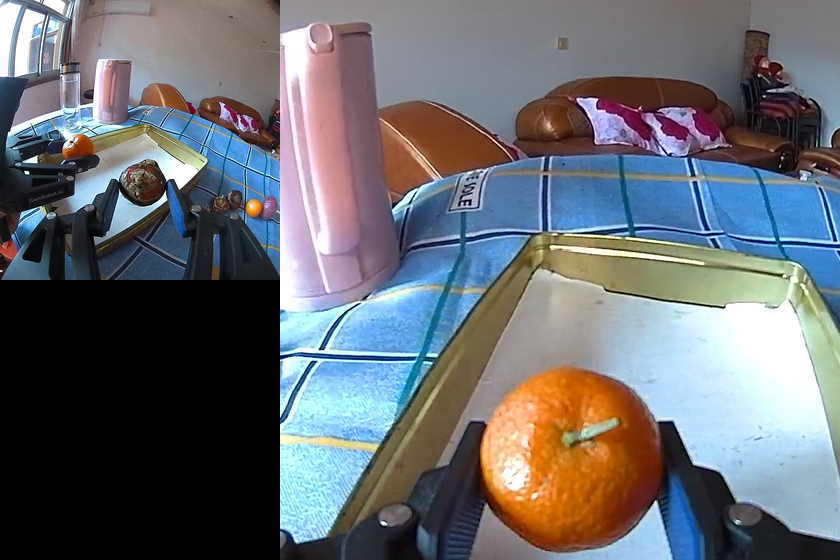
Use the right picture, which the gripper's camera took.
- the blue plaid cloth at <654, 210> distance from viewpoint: 401 mm
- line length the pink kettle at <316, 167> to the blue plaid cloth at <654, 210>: 299 mm
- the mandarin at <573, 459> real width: 42 mm
